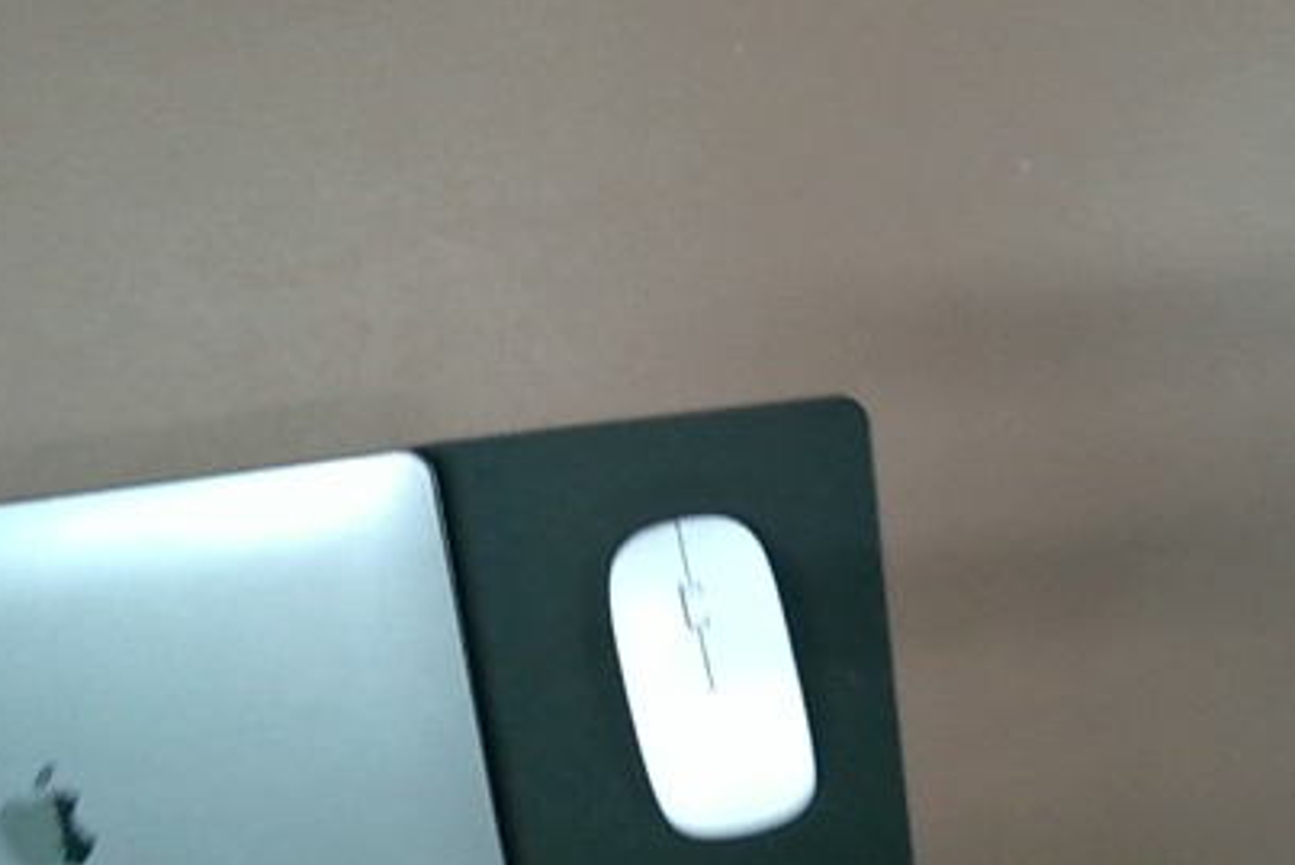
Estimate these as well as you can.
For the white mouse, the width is 2.3 in.
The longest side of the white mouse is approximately 4.5 in.
